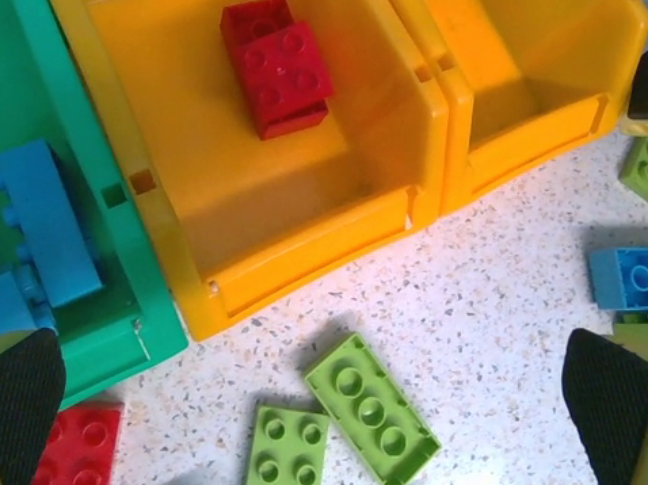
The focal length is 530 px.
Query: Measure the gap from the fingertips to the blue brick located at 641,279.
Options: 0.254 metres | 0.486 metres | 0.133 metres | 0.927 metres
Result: 0.254 metres
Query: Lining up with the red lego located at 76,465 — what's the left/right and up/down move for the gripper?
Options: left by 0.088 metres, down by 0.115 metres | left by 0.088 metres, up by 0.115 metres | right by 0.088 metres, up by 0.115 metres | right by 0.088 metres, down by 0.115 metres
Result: left by 0.088 metres, down by 0.115 metres
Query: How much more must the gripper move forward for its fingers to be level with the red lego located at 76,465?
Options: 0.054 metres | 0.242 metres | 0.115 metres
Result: 0.054 metres
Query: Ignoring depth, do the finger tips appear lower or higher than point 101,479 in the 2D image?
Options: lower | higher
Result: higher
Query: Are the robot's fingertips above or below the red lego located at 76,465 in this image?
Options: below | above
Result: above
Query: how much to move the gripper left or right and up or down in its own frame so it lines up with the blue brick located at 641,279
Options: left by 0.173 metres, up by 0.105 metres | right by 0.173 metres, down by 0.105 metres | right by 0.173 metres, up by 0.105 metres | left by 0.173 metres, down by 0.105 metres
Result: right by 0.173 metres, down by 0.105 metres
